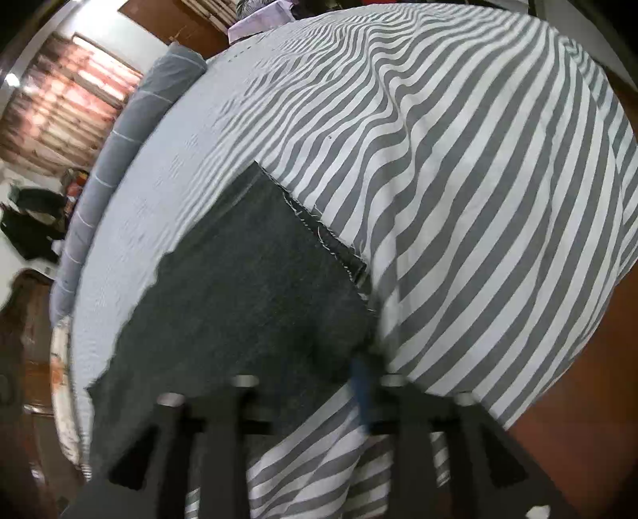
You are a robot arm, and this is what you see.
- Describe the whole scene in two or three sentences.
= A wide-angle view looks down on a bed covered with a grey and white striped sheet, with a dark piece of folded fabric lying on it. Black gripper parts reach in from the bottom edge. Patterned curtains hang at the upper left, and a reddish-brown floor shows at the right.
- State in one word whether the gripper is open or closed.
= Open
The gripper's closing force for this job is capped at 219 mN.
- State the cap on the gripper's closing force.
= 219 mN
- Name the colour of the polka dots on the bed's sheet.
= No polka dots; it has grey and white stripes.
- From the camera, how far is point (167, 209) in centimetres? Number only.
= 25.0
